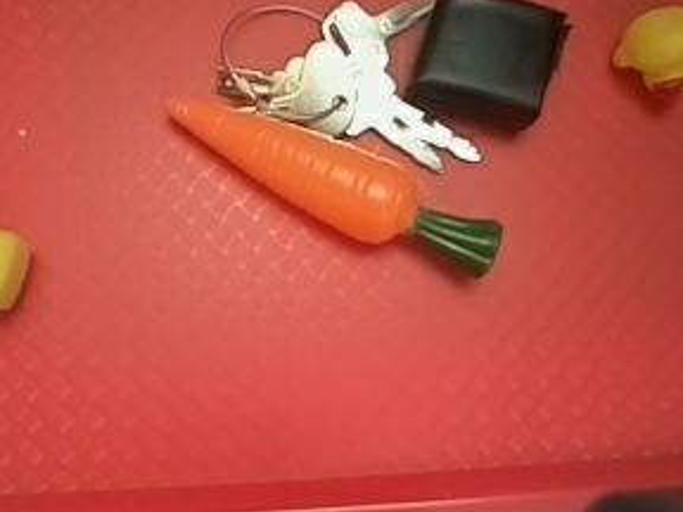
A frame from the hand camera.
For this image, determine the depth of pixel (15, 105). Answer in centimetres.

29.1

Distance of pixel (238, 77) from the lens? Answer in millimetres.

295

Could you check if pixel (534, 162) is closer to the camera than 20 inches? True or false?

True.

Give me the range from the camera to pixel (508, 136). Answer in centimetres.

30.4

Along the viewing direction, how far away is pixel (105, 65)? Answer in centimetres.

29.6

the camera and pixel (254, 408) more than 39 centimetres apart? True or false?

False.

